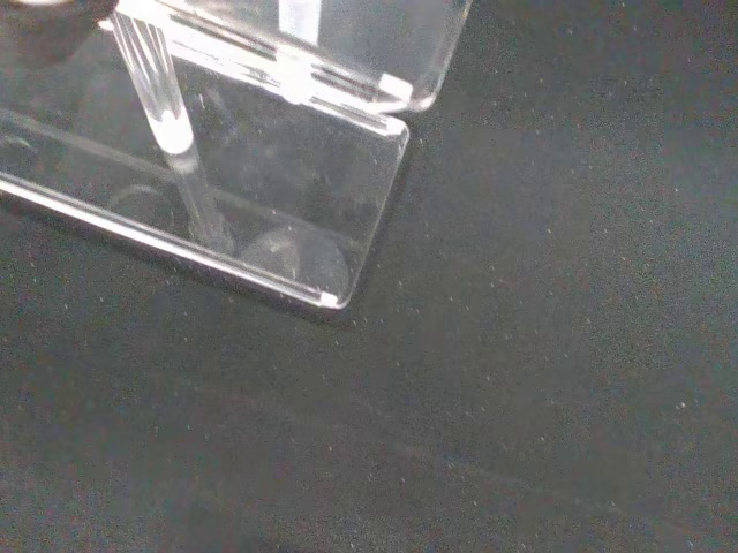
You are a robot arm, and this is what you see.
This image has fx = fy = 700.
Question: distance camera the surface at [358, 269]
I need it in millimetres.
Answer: approx. 320 mm

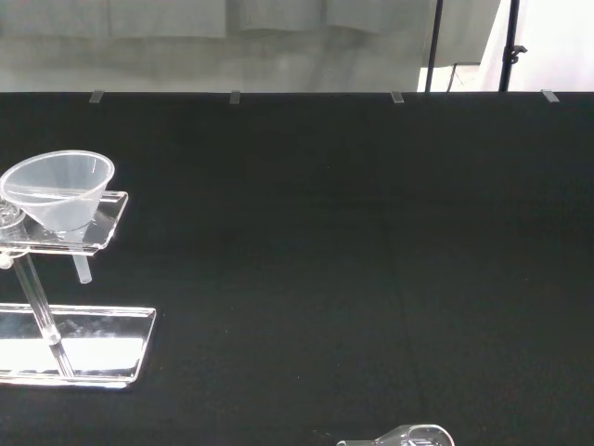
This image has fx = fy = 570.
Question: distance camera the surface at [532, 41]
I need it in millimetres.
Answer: approx. 1270 mm

